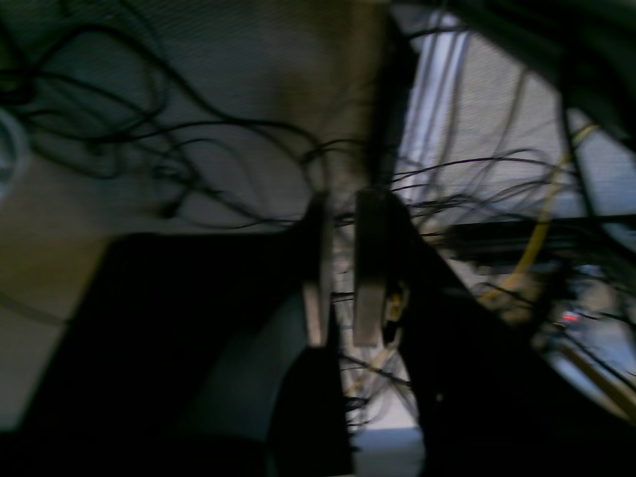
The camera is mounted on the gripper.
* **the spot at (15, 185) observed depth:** 0.672 metres
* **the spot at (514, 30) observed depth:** 0.268 metres
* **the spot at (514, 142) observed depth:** 0.649 metres
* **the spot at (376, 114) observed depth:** 0.584 metres
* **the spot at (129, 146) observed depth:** 0.626 metres
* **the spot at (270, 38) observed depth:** 0.517 metres
